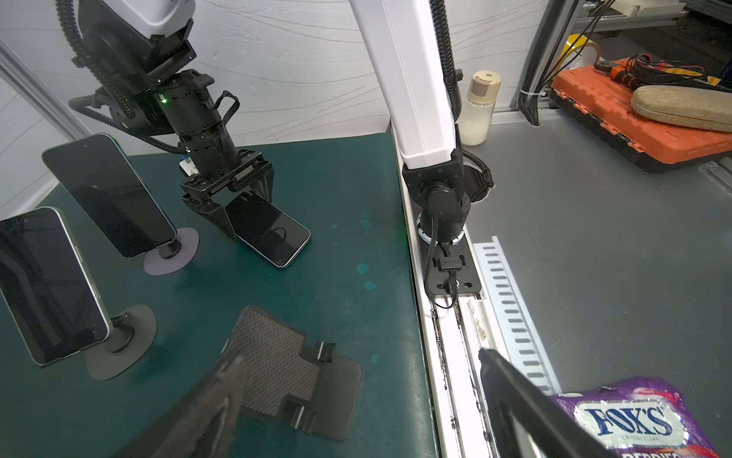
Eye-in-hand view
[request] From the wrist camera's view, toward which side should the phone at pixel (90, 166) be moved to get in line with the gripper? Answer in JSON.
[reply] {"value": "right"}
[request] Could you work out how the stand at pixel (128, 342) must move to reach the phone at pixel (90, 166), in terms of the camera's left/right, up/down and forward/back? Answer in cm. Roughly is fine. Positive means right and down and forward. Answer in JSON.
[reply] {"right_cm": -2, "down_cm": -21, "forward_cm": -3}
